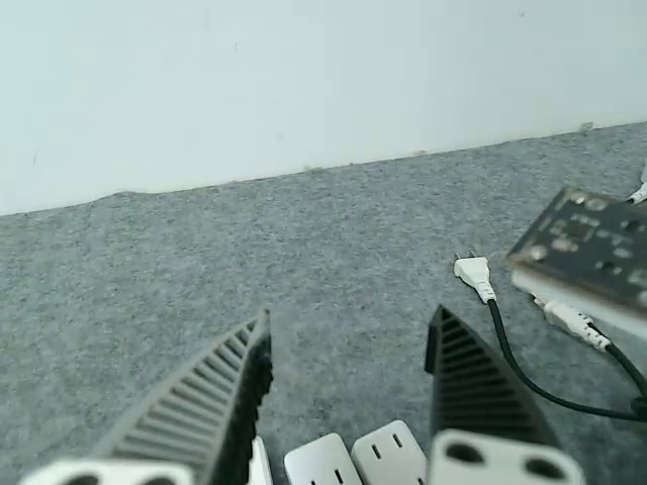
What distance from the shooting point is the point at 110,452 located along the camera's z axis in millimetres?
78

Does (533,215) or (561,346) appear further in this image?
(533,215)

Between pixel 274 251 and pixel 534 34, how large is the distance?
316mm

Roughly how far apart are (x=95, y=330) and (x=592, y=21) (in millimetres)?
506

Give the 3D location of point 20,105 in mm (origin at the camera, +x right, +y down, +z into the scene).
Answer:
(-238, -109, 361)

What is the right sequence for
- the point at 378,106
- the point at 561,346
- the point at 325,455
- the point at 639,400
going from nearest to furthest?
the point at 325,455 < the point at 639,400 < the point at 561,346 < the point at 378,106

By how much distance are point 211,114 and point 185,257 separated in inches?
5.14

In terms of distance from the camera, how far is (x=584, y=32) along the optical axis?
0.438 m

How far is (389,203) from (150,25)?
0.786 ft

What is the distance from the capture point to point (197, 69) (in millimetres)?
375

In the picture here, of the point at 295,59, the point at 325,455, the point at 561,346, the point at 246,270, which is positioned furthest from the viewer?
the point at 295,59

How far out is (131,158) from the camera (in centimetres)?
41.1

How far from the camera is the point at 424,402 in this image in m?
0.258

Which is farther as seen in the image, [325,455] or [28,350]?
[28,350]

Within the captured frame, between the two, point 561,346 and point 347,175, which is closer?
point 561,346

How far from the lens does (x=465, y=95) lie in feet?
1.480

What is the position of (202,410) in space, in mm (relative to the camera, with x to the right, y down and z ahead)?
(-23, 32, 88)

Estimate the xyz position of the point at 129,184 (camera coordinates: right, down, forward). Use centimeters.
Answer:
(-17.9, -5.5, 42.7)

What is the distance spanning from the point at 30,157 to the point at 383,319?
326 millimetres

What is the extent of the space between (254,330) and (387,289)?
0.742ft

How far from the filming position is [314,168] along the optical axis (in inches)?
18.16

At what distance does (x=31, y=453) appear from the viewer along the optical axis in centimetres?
24.3

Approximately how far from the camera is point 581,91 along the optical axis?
478 mm
